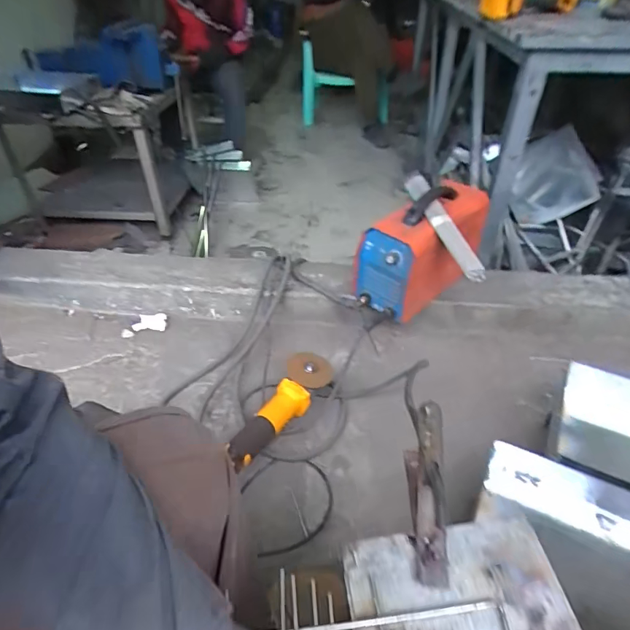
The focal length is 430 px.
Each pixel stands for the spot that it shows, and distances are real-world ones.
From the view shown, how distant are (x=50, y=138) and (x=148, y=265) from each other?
1645 millimetres

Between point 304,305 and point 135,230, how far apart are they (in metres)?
1.238

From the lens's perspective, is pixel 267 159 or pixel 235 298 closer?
pixel 235 298

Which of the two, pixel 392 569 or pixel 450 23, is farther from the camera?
pixel 450 23

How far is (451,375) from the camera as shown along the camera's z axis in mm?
944

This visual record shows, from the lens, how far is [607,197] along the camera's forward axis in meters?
1.580

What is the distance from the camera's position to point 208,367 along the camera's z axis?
1047mm

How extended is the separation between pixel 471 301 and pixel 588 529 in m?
0.542

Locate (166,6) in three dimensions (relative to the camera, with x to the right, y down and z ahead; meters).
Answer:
(-0.684, -1.424, 1.983)

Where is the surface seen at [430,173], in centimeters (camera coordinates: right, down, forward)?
(62.3, -76.5, 232.0)

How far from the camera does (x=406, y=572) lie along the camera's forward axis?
339 millimetres

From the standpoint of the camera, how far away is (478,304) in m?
1.062

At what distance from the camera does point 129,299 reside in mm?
1120

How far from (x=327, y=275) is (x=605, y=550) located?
2.522 feet

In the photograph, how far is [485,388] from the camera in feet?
3.111

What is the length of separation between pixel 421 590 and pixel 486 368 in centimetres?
72.6

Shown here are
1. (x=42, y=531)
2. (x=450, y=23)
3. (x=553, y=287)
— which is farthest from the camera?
(x=450, y=23)

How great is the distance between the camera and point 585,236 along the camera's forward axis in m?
1.459

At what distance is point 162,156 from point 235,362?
1735mm

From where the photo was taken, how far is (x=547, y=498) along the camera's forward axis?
0.687 m

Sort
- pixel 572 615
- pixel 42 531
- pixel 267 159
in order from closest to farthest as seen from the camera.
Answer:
1. pixel 42 531
2. pixel 572 615
3. pixel 267 159

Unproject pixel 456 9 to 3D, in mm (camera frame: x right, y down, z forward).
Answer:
(562, -1212, 1703)

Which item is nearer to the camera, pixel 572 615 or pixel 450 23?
pixel 572 615
